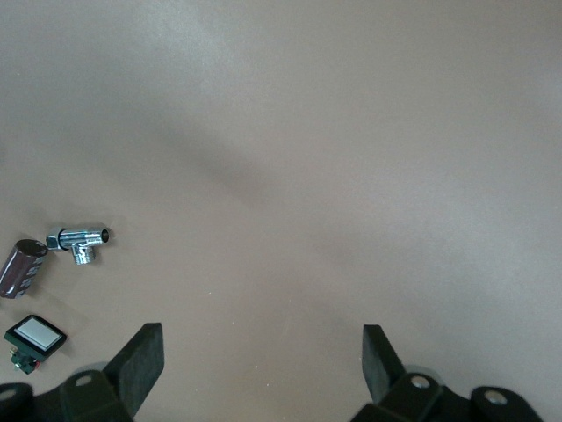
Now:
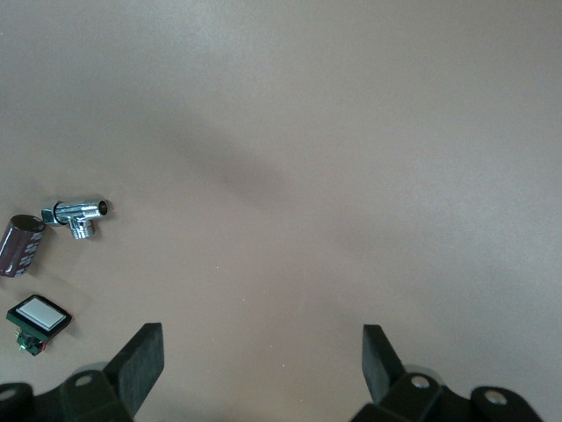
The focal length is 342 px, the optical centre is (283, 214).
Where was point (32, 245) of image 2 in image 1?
[33, 269]
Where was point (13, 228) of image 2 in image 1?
[17, 252]
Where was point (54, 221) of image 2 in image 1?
[57, 247]
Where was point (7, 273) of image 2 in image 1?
[7, 295]
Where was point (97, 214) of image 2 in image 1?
[99, 241]
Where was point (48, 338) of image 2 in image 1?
[44, 357]
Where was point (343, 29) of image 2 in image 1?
[330, 87]
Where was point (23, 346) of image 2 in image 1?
[17, 365]
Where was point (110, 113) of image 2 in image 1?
[116, 150]
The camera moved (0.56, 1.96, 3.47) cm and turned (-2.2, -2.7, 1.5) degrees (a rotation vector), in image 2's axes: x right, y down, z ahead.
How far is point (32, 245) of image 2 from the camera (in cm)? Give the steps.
Same point in image 1: (33, 269)
Lens distortion: small
Corrected for the turn = (33, 269) rotated by (2.2, 2.7, -1.5) degrees = (60, 260)
Disparity in x = 60 - 32 = 28 px
Pixels from centre = 60 - 283 = -223 px
Depth = (focal length · move right - pixels from centre · move ahead) / disparity = (342 · 0.56 - (-223) · 3.47) / 28 = (191.52 - (-773.81)) / 28 = 965.33 / 28 = 34.5 cm
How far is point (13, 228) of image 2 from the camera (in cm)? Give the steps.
Same point in image 1: (17, 252)
Lens distortion: small
Corrected for the turn = (17, 252) rotated by (2.2, 2.7, -1.5) degrees = (44, 244)
Disparity in x = 44 - 13 = 31 px
Pixels from centre = 44 - 283 = -239 px
Depth = (focal length · move right - pixels from centre · move ahead) / disparity = (342 · 0.56 - (-239) · 3.47) / 31 = (191.52 - (-829.33)) / 31 = 1020.85 / 31 = 32.9 cm
